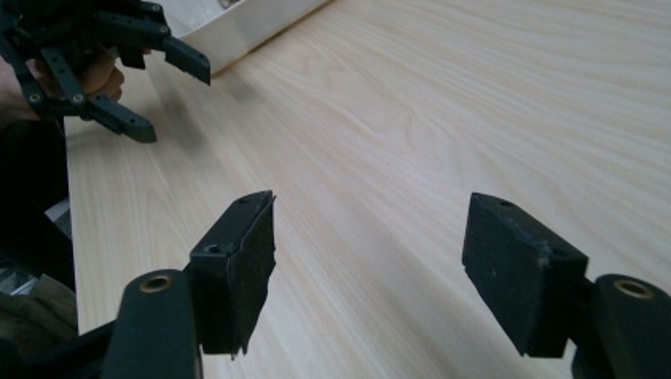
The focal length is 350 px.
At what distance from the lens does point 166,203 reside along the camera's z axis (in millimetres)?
266

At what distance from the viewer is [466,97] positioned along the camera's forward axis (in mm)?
232

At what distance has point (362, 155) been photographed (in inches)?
9.07

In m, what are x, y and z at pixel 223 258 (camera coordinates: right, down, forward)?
(-0.022, 0.013, 0.067)

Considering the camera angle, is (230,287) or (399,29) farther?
(399,29)

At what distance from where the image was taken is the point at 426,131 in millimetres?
225

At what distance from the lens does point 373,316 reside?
0.17 meters

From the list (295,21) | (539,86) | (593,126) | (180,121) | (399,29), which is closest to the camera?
(593,126)

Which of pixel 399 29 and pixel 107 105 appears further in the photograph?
pixel 399 29

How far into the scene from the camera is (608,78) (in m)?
0.20

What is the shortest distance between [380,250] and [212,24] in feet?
0.88

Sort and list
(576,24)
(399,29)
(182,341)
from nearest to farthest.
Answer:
1. (182,341)
2. (576,24)
3. (399,29)

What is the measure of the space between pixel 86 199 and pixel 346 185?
0.795 feet

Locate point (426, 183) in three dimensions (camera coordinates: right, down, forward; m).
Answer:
(0.053, -0.003, 0.202)

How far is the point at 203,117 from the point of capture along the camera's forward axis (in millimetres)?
324

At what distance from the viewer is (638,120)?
18.3 centimetres

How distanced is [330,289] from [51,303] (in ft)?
1.01

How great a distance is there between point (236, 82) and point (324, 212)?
0.20m

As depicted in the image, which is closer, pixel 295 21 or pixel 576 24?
pixel 576 24

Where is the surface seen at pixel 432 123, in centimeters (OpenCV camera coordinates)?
(6.4, -4.4, 22.8)

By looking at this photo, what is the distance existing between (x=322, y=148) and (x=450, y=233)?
109 millimetres

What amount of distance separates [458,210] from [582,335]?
12.2cm

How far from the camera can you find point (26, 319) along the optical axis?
12.08 inches
